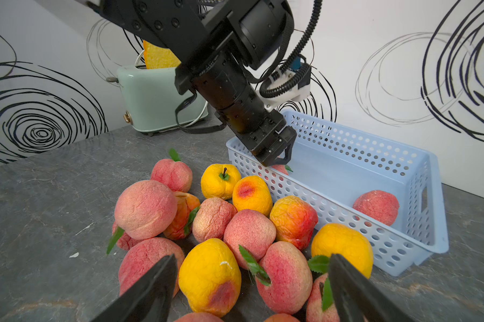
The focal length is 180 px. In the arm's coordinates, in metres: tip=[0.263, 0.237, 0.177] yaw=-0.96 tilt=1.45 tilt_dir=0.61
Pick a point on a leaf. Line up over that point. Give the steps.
Leaf: pixel (257, 270)
Where the gripper would land: below the picture
Error right in the picture ≈ 0.004 m
Error up in the picture ≈ 0.055 m
Picture right, in the arm's axes = (cos(yaw), sin(yaw)) = (cos(-0.96), sin(-0.96)) = (0.574, -0.819)
Picture up, in the arm's axes = (-sin(yaw), cos(yaw)) = (0.819, 0.574)
Move = error right × picture right + error up × picture up = 0.004 × (0.574, -0.819) + 0.055 × (0.819, 0.574) = (0.047, 0.028) m
Target = tip + move = (0.263, 0.237) + (0.047, 0.028) = (0.310, 0.265) m
Length of the move = √(0.047² + 0.028²) = 0.055 m
Lined up before the move (within 0.02 m)? 0.055 ≥ 0.02, so no
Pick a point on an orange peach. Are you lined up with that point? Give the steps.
Orange peach: pixel (293, 216)
Where the gripper would land: below the picture
Error right in the picture ≈ 0.054 m
Error up in the picture ≈ 0.117 m
Picture right, in the arm's axes = (cos(yaw), sin(yaw)) = (cos(-0.96), sin(-0.96)) = (0.574, -0.819)
Picture up, in the arm's axes = (-sin(yaw), cos(yaw)) = (0.819, 0.574)
Move = error right × picture right + error up × picture up = 0.054 × (0.574, -0.819) + 0.117 × (0.819, 0.574) = (0.127, 0.023) m
Target = tip + move = (0.263, 0.237) + (0.127, 0.023) = (0.390, 0.260) m
Length of the move = √(0.127² + 0.023²) = 0.129 m
Lined up (within 0.02 m)? 0.129 ≥ 0.02, so no
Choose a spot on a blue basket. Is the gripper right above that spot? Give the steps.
Blue basket: pixel (345, 162)
Where the gripper would land: below the picture
Error right in the picture ≈ 0.230 m
Error up in the picture ≈ 0.330 m
Picture right, in the arm's axes = (cos(yaw), sin(yaw)) = (cos(-0.96), sin(-0.96)) = (0.574, -0.819)
Picture up, in the arm's axes = (-sin(yaw), cos(yaw)) = (0.819, 0.574)
Move = error right × picture right + error up × picture up = 0.230 × (0.574, -0.819) + 0.330 × (0.819, 0.574) = (0.402, 0.001) m
Target = tip + move = (0.263, 0.237) + (0.402, 0.001) = (0.665, 0.238) m
Length of the move = √(0.402² + 0.001²) = 0.402 m
Lined up (within 0.02 m)? 0.402 ≥ 0.02, so no
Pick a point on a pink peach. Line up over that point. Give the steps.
Pink peach: pixel (171, 172)
Where the gripper would land: below the picture
Error right in the picture ≈ -0.147 m
Error up in the picture ≈ 0.202 m
Picture right, in the arm's axes = (cos(yaw), sin(yaw)) = (cos(-0.96), sin(-0.96)) = (0.574, -0.819)
Picture up, in the arm's axes = (-sin(yaw), cos(yaw)) = (0.819, 0.574)
Move = error right × picture right + error up × picture up = -0.147 × (0.574, -0.819) + 0.202 × (0.819, 0.574) = (0.081, 0.236) m
Target = tip + move = (0.263, 0.237) + (0.081, 0.236) = (0.344, 0.473) m
Length of the move = √(0.081² + 0.236²) = 0.250 m
Lined up before the move (within 0.02 m)? 0.250 ≥ 0.02, so no
